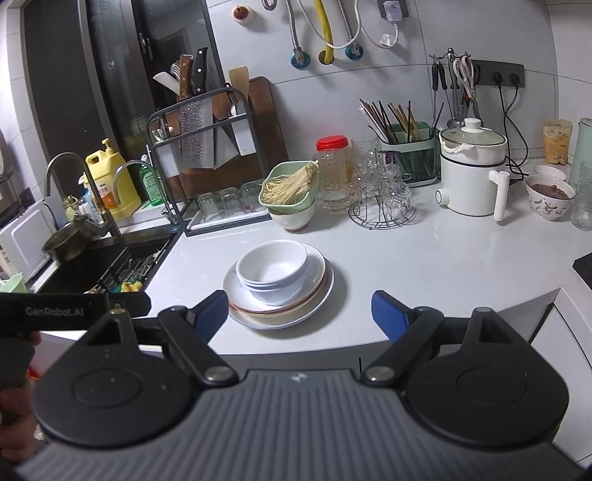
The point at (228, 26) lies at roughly 0.615 m from the camera.
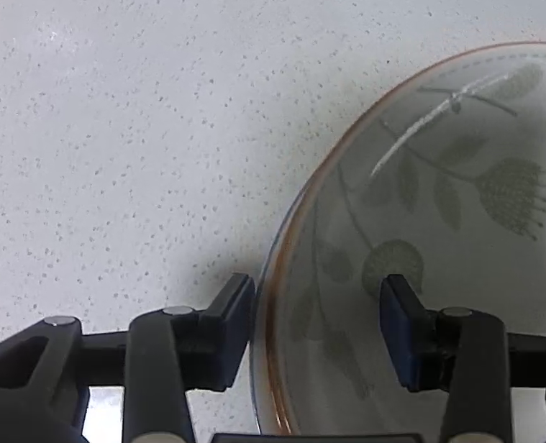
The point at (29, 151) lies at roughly 0.197 m from the camera.
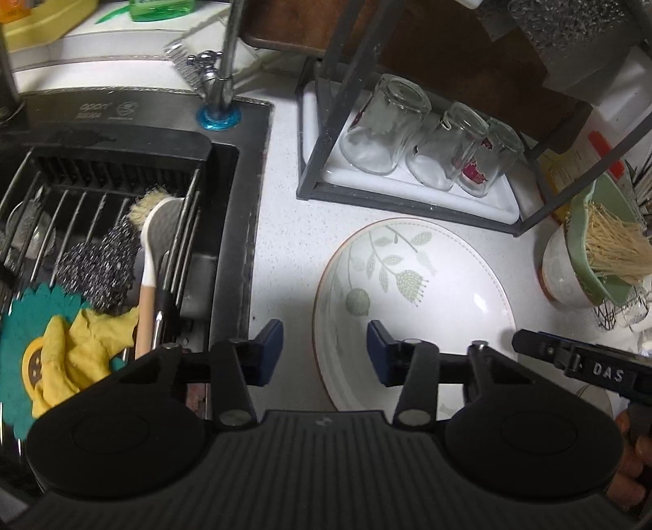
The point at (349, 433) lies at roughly 0.055 m from the camera.
